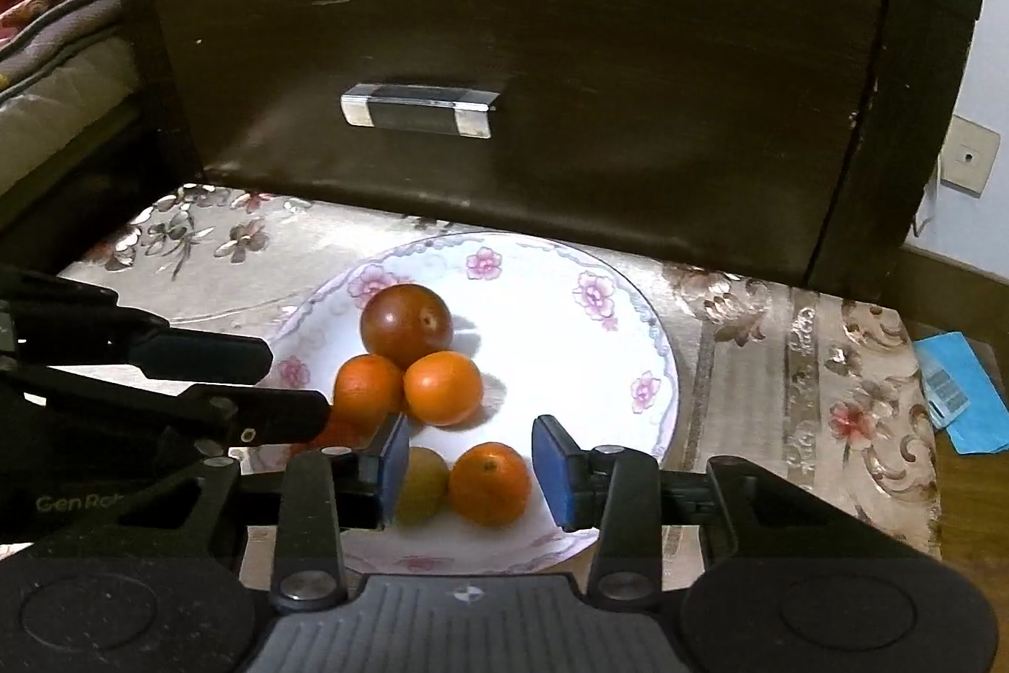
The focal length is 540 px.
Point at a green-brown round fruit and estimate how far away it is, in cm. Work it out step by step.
Location: (405, 322)
Endpoints: (364, 345), (444, 303)
Size in pixels = sqrt((444 - 364)^2 + (345 - 303)^2) = 90 px
True size: about 4.0 cm
Depth = focal length * true size / size in pixels = 540 * 4.0 / 90 = 24.0 cm
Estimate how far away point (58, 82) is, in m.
0.31
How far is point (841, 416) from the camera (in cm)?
20.6
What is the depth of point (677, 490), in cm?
8.5
